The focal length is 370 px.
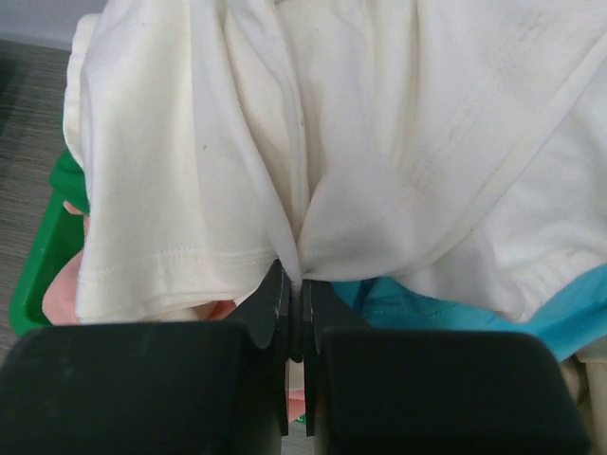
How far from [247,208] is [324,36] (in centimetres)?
5.9

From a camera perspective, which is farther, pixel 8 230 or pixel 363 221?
pixel 8 230

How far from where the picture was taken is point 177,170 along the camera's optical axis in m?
0.139

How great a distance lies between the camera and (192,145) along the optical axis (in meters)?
0.135

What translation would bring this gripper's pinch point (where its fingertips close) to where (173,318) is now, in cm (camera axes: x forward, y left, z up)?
(1.9, 5.7, -2.4)

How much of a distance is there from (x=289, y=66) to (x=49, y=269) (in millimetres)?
203

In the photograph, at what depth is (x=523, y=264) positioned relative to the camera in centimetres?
12.6

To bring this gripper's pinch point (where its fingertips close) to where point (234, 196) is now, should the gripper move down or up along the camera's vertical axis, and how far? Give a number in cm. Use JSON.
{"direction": "up", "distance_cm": 2.8}

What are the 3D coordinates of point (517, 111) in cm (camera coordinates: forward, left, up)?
(10.8, -6.3, 3.4)

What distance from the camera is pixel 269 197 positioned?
0.113 metres

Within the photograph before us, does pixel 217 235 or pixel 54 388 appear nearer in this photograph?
pixel 54 388

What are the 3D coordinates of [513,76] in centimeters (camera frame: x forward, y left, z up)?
(10.8, -6.1, 4.4)

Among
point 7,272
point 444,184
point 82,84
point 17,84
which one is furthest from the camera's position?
point 17,84

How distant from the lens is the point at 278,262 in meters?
0.138

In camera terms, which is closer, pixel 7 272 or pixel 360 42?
pixel 360 42

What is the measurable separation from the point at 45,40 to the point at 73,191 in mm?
212

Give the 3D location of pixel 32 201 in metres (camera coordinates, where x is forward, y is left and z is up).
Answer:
(0.298, 0.221, 0.021)

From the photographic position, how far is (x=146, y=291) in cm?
15.4

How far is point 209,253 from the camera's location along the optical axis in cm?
13.7

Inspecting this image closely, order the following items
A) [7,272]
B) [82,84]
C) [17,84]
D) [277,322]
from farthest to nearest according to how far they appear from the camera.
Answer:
[17,84] > [7,272] > [82,84] > [277,322]

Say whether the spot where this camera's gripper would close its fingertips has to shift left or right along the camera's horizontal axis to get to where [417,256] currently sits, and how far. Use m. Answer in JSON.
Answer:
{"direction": "right", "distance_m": 0.038}

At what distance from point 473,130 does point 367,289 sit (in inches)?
2.93

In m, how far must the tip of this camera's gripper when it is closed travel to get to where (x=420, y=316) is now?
0.053

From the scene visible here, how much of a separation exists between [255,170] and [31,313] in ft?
0.630

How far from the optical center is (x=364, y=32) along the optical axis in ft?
0.377

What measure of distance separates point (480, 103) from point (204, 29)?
0.090 meters

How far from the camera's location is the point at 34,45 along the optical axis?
334mm
